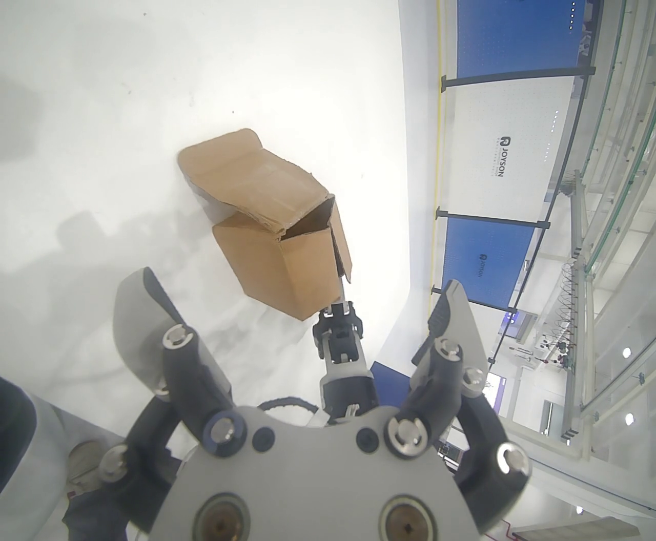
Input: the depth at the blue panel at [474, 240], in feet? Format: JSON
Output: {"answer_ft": 10.1}
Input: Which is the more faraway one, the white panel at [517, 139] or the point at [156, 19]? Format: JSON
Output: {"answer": "white panel at [517, 139]"}
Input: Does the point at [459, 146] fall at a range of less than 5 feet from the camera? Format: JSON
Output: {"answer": false}
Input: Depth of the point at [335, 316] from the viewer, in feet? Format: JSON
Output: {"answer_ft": 0.8}
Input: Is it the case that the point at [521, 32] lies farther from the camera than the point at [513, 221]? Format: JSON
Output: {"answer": false}
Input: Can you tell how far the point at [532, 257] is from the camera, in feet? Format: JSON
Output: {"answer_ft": 9.1}
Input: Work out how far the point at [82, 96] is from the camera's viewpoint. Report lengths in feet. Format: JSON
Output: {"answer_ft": 0.4}
